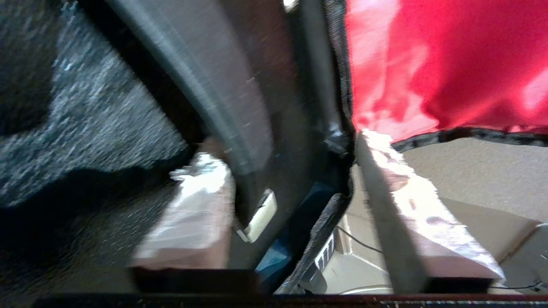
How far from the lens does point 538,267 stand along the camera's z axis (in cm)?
34.4

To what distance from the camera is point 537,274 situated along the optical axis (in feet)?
1.161

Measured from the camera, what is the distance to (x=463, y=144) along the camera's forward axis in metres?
0.291

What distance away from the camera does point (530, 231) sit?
1.049 ft

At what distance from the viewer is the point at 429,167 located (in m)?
0.346

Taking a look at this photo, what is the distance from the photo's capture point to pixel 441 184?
14.01 inches
